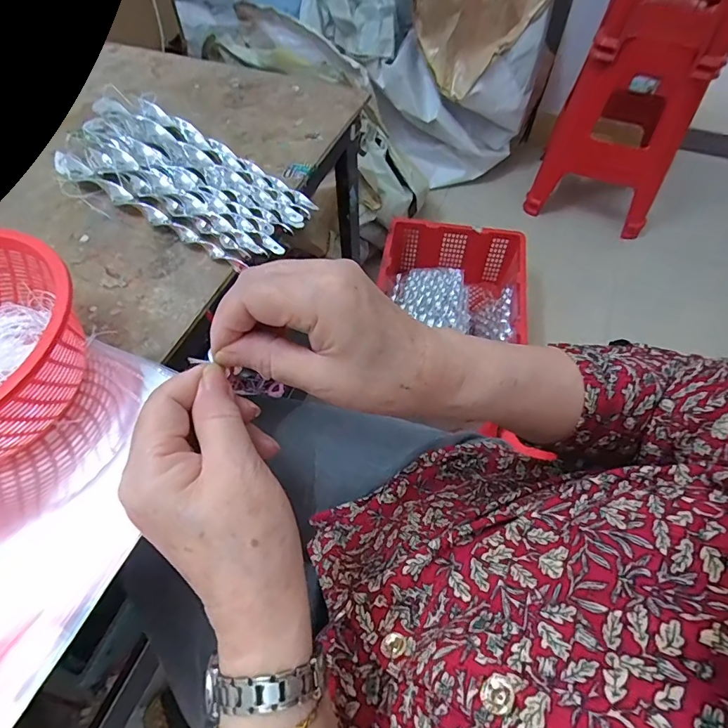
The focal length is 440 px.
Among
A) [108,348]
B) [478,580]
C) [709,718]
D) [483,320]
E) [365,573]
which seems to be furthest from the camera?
[483,320]

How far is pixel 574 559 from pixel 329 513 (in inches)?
9.03

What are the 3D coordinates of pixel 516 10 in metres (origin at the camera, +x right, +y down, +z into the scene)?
(0.497, -1.148, 1.444)

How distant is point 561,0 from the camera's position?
4.462 ft

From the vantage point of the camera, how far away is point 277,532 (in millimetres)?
189

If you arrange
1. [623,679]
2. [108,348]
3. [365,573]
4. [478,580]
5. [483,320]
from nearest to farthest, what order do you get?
[623,679] → [478,580] → [365,573] → [108,348] → [483,320]

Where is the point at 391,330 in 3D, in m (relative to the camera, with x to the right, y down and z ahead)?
(0.013, -0.016, 0.216)

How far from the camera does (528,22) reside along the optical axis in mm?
1490

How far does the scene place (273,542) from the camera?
0.612 ft

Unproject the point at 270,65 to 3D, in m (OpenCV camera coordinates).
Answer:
(-0.239, -0.766, 1.141)

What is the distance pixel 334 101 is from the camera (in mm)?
576

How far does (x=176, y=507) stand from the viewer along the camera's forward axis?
7.09 inches

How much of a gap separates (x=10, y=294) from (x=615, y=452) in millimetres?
484

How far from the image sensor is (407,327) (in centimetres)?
22.7

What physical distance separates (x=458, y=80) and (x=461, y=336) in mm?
1523

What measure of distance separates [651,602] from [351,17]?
1679 mm

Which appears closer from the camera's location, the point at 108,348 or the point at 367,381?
the point at 367,381

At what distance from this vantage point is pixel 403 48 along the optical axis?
4.517 ft

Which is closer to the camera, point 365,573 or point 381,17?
point 365,573

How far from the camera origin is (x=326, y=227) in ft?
3.68

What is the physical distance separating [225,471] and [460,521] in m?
0.19

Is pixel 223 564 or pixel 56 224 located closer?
pixel 223 564

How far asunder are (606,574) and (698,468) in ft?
0.28
